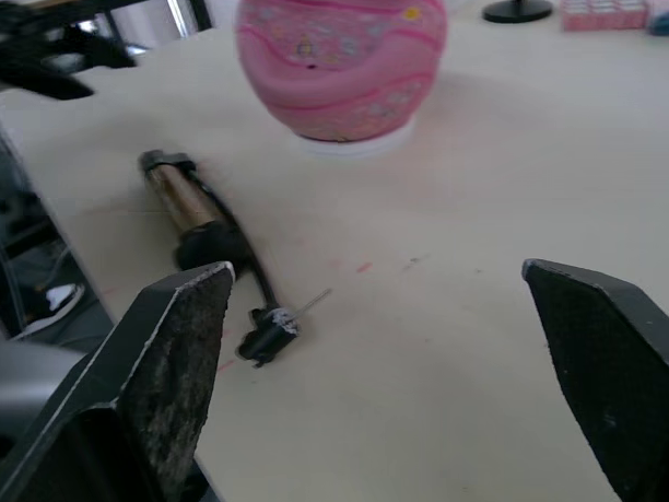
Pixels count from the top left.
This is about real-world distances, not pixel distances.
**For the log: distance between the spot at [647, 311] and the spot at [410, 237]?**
It comes to 8.4 in.

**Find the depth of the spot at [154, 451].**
The spot at [154, 451] sits about 2.5 in away.

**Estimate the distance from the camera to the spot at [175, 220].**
The spot at [175, 220] sits about 12.5 in away.

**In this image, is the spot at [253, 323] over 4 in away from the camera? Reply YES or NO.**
YES

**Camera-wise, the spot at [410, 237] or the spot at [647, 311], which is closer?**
Going with the spot at [647, 311].

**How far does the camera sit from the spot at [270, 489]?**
Maybe 7.0 in.

